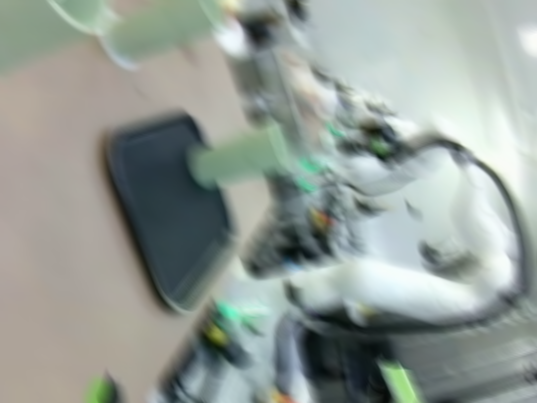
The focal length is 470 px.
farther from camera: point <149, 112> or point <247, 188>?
point <247, 188>

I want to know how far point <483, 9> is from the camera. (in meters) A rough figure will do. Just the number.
3.93

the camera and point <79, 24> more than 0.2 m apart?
yes

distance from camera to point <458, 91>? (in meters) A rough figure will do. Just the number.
4.87

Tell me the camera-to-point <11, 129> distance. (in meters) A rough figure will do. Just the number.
0.41

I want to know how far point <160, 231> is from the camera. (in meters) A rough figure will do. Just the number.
0.64

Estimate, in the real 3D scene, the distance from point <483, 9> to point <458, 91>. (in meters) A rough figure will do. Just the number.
1.11

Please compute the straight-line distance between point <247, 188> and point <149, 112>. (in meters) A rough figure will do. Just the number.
0.43

